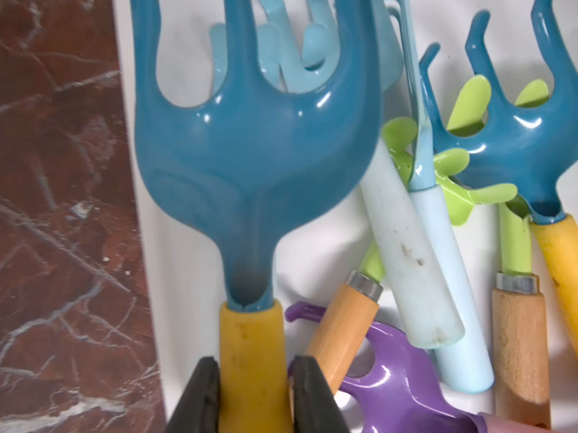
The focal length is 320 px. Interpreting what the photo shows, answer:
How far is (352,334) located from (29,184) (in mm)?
208

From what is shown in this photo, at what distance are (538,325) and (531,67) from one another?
0.456 ft

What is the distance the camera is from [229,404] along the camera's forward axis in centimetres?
8.2

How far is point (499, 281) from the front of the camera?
195 millimetres

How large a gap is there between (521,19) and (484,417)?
0.700ft

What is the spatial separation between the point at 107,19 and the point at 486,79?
8.77 inches

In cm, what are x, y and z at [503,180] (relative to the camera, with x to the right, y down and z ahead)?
(11.4, -1.9, 18.3)

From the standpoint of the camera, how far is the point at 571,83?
0.17 metres

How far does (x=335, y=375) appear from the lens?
17.1 cm

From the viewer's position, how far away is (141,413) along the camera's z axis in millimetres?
192

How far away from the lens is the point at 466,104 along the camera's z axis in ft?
0.59

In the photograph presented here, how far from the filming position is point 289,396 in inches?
3.36

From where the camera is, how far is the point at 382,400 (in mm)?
191

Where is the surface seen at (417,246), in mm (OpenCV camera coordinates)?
(59, 13, 158)

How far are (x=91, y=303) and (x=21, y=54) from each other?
15.4cm

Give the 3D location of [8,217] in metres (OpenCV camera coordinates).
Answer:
(-0.175, 0.001, 0.182)

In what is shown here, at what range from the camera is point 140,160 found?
0.306 ft

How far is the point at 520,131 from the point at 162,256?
190 mm
